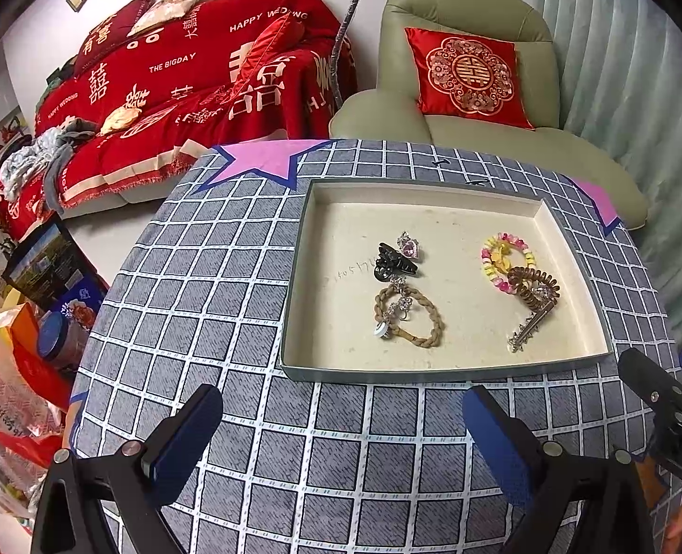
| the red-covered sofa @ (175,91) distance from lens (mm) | 1086 |
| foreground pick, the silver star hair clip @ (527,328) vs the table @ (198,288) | silver star hair clip |
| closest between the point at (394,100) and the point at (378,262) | point at (378,262) |
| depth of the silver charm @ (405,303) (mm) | 240 |
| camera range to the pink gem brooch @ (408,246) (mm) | 270 |
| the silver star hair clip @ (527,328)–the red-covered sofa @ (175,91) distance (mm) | 1679 |
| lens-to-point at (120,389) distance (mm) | 199 |
